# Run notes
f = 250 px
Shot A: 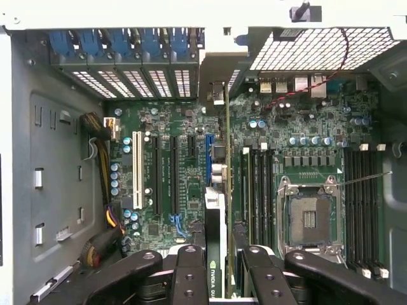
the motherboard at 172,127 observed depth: 28.9 centimetres
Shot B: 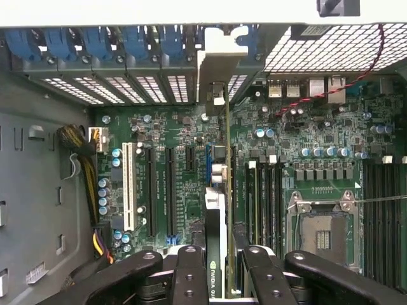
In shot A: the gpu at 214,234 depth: 13.2 centimetres
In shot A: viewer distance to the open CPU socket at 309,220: 29.0 centimetres
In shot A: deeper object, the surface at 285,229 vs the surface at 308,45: the surface at 285,229
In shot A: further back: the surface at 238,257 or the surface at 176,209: the surface at 176,209
